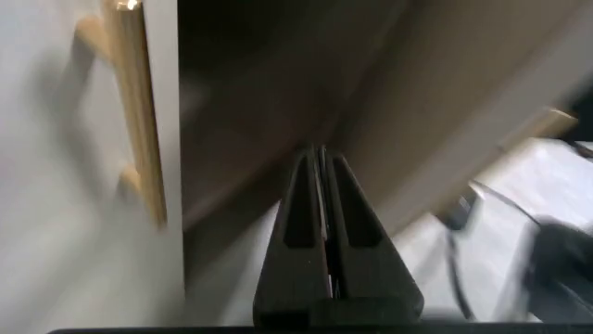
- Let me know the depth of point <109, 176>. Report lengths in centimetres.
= 17.8
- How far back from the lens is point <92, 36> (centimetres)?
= 10.9
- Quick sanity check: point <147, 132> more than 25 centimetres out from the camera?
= No.
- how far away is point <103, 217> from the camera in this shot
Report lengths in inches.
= 7.8
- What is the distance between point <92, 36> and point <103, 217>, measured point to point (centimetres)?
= 13.2
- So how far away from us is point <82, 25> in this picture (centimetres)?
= 10.6
